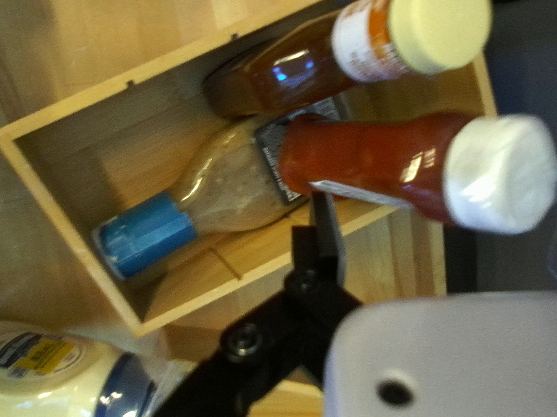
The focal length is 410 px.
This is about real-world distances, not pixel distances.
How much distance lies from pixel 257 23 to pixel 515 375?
0.206 metres

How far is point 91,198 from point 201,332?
0.145 m

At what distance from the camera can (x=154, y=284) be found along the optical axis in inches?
12.09

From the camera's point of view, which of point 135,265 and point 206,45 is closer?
point 206,45

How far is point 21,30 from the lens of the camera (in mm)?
259

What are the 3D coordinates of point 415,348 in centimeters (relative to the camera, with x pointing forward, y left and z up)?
(7.0, -2.4, -2.4)

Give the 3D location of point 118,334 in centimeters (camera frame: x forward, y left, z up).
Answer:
(32.1, 12.5, -9.9)

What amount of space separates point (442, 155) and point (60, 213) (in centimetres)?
20.0

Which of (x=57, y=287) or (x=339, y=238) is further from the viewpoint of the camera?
(x=57, y=287)

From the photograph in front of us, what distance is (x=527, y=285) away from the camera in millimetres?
139

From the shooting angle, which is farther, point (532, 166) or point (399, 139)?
point (399, 139)

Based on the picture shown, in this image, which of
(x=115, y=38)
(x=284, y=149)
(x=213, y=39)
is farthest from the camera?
(x=115, y=38)

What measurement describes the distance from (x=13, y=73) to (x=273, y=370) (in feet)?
0.881

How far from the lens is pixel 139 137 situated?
292 mm

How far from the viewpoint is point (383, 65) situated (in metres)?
0.149

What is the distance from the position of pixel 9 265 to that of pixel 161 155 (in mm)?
127

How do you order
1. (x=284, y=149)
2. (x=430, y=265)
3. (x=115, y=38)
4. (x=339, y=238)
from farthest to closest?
(x=430, y=265) → (x=115, y=38) → (x=284, y=149) → (x=339, y=238)

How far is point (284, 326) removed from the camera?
0.327 ft

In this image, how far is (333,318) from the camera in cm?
9.9

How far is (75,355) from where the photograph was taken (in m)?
0.257

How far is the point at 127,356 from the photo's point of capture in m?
0.261

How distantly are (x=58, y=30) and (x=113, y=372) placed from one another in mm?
221

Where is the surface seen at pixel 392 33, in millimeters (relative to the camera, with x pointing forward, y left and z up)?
(134, -38, 58)
